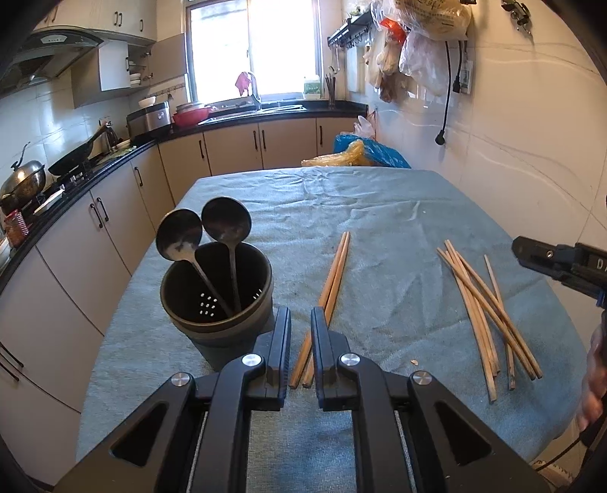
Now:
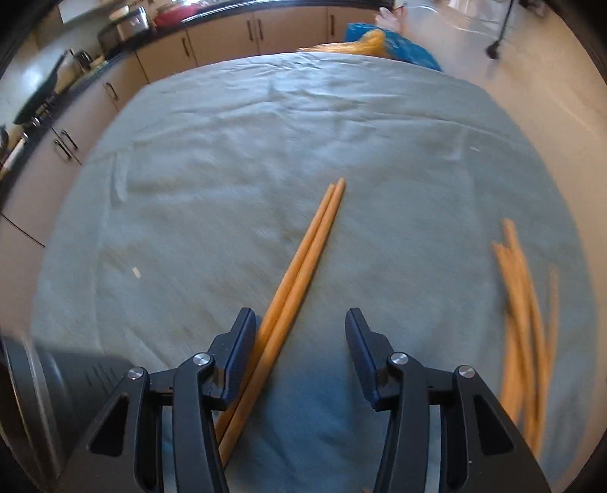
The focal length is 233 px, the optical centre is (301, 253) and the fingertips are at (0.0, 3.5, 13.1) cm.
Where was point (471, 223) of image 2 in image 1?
[425, 245]
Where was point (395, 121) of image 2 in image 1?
[377, 206]
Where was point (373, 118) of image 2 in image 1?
[365, 206]
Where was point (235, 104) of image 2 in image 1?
[286, 200]
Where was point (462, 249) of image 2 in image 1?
[420, 255]
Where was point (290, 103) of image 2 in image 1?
[320, 201]
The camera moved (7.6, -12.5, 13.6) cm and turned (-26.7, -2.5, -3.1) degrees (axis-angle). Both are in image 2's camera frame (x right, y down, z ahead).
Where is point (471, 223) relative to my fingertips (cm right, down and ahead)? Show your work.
Match in image 1: (425, 245)
Lens distortion: too large to triangulate
Estimated depth ≈ 15.0 cm
Right of the camera ≈ 13.7 cm
Down from the camera ≈ -2.5 cm
Offset = (right, down, depth) - fingertips = (13.7, -2.5, 15.0) - (0.0, 3.5, 13.1) = (13.7, -6.0, 1.9) cm
Is that point where the fingertips would close? no
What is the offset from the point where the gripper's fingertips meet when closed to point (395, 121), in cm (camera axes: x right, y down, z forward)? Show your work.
Match in image 1: (377, 206)
Lens distortion: too large to triangulate
Estimated depth ≈ 19.9 cm
Right of the camera ≈ 9.7 cm
Down from the camera ≈ -13.6 cm
Offset = (right, down, depth) - fingertips = (9.7, -13.6, 19.9) - (0.0, 3.5, 13.1) = (9.7, -17.1, 6.8) cm
Is that point where the fingertips would close? no
